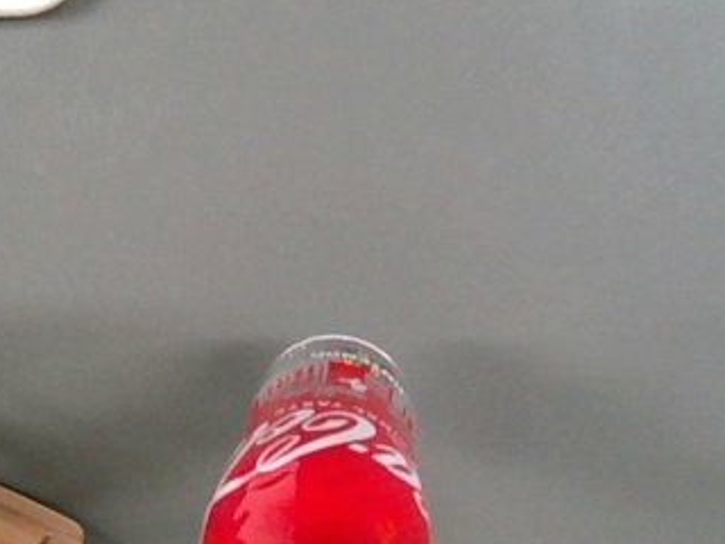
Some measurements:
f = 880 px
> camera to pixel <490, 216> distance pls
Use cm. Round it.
38 cm
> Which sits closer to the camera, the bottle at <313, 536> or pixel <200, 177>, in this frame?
the bottle at <313, 536>
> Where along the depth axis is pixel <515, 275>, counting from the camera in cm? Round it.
38 cm
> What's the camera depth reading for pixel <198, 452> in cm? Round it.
40 cm
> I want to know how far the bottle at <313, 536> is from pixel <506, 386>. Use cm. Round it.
24 cm
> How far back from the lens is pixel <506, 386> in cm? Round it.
39 cm
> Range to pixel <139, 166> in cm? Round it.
37 cm
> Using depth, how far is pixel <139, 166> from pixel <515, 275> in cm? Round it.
17 cm
